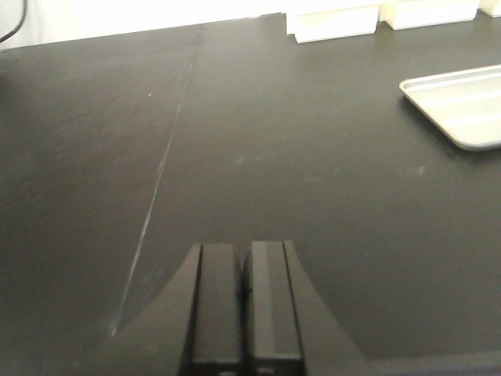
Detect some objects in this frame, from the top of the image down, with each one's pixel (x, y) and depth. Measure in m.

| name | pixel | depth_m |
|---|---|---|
| white plastic bin | [309, 22] | 0.624 |
| silver metal tray | [465, 105] | 0.412 |

